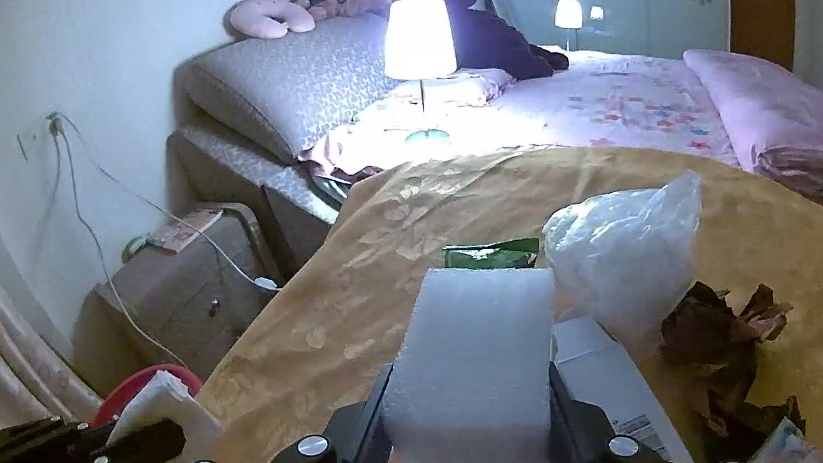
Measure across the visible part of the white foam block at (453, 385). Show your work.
Real size: about 4.2 cm
Opposite edges: (389, 383), (548, 389)
Size in the image = sqrt((548 - 389)^2 + (389 - 383)^2) = 159 px
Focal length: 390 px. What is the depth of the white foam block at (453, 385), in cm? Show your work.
Distance = focal length * real size / size in the image = 390 * 4.2 / 159 = 10.3 cm
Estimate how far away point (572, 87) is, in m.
1.213
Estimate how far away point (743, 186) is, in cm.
31.1
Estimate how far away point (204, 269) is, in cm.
78.8
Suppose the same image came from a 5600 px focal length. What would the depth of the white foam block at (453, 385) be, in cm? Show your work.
Distance = focal length * real size / size in the image = 5600 * 4.2 / 159 = 147.9 cm
